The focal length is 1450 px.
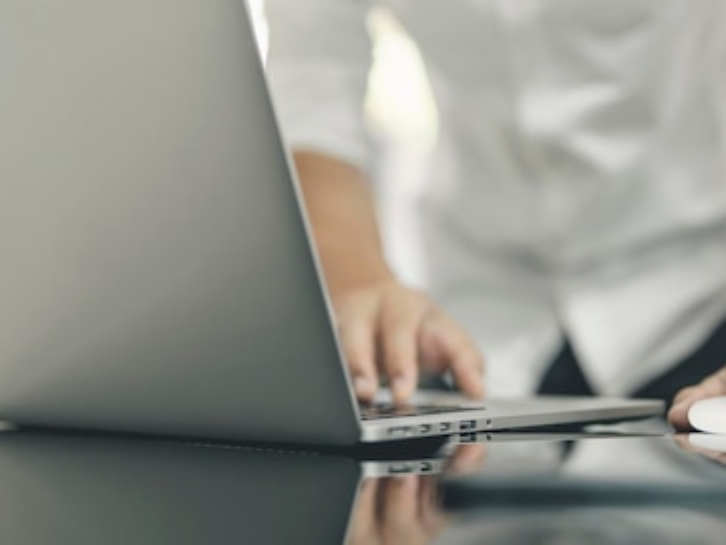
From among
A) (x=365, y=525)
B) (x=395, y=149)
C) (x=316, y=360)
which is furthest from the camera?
(x=395, y=149)

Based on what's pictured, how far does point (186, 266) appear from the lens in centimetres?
76

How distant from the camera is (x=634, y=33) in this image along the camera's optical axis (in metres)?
1.37

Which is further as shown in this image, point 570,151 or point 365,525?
point 570,151

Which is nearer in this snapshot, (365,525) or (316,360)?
(365,525)

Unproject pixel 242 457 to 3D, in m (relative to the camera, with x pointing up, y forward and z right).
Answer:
(-0.10, 0.77, -0.06)

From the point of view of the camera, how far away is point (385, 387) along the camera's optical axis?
1.16m

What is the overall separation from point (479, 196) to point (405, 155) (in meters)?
1.39

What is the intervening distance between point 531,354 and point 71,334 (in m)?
0.67

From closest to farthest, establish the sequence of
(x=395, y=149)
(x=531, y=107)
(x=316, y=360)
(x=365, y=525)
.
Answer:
(x=365, y=525) → (x=316, y=360) → (x=531, y=107) → (x=395, y=149)

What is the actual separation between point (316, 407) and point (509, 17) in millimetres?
723

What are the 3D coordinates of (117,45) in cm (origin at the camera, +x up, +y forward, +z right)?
(11, 73, -12)

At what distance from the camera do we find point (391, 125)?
2.87 metres

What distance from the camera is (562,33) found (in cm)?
138

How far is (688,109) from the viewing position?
1.42 meters

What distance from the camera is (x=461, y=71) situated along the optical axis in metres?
1.43

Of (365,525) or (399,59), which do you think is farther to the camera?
(399,59)

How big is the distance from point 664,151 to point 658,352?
194 mm

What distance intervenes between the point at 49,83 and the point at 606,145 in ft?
2.43

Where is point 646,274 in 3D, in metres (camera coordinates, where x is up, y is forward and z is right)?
(0.00, 1.41, 0.28)

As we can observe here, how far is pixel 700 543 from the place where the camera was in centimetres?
48

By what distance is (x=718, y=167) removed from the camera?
4.65ft

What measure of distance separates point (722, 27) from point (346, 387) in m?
0.86
